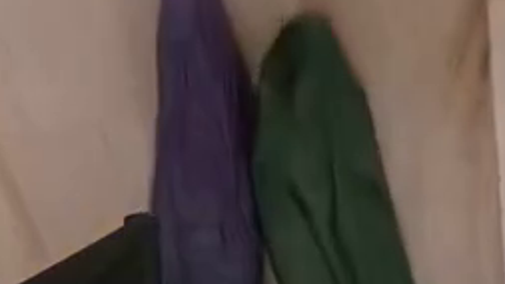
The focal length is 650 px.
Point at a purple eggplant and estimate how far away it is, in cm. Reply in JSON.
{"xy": [200, 207], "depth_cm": 15.9}
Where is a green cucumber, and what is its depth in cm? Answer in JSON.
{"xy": [336, 247], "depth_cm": 16.6}
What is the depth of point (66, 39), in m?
0.168
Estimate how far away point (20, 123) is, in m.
0.177
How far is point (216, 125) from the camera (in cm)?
15.6
